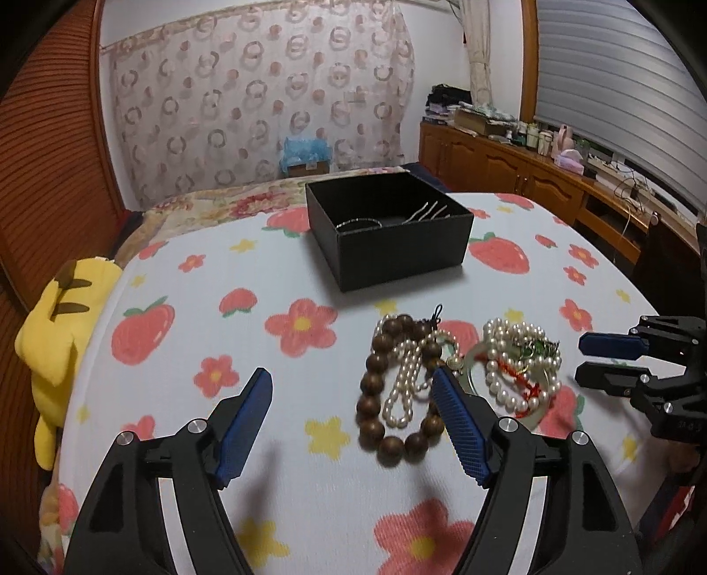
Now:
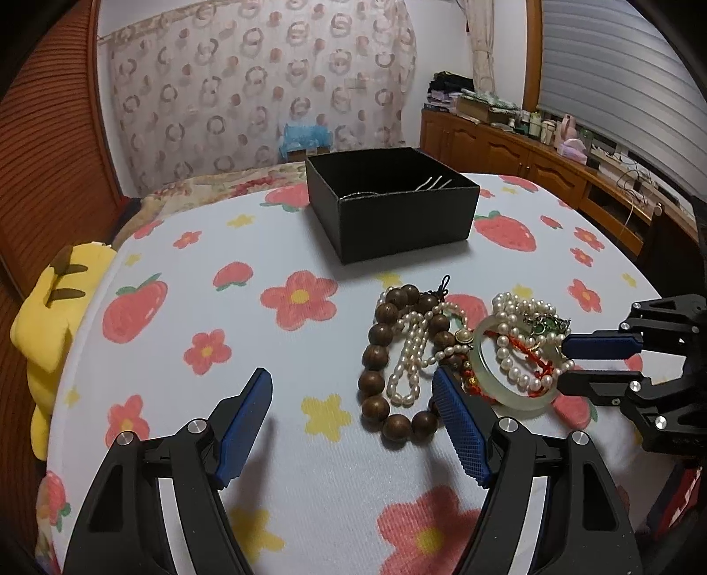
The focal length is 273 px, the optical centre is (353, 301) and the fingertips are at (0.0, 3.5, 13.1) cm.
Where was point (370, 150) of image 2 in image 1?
[367, 175]
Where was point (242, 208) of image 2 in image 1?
[245, 233]
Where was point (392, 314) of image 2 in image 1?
[387, 344]
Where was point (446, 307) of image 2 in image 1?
[439, 335]
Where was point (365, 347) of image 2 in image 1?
[362, 374]
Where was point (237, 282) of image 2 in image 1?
[242, 309]
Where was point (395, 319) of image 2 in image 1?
[390, 348]
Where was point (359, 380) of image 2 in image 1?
[357, 404]
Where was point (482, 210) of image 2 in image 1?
[477, 232]
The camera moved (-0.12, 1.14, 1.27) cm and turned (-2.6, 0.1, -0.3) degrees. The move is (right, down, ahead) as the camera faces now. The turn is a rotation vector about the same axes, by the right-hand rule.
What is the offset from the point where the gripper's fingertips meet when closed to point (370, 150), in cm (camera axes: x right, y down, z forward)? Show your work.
Same point in image 1: (367, 175)
Lens distortion: too large to triangulate
Depth by eye: about 27.1 cm
Right of the camera: about 1.9 cm
Down from the camera: about -16.8 cm
From the fingertips = (right, down, depth) - fingertips = (1.9, -16.8, 27.1) - (0.0, 3.5, 13.1) = (1.9, -20.3, 14.0) cm
Would closing now pinch that exact spot? no
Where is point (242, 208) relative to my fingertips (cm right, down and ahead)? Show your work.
Same point in image 1: (245, 233)
Lens distortion: too large to triangulate
Depth by eye: about 29.9 cm
Right of the camera: about -13.5 cm
Down from the camera: about -11.2 cm
From the fingertips = (right, down, depth) - fingertips = (-13.5, -11.2, 29.9) - (0.0, 3.5, 13.1) = (-13.5, -14.7, 16.8) cm
Would closing now pinch that exact spot? no
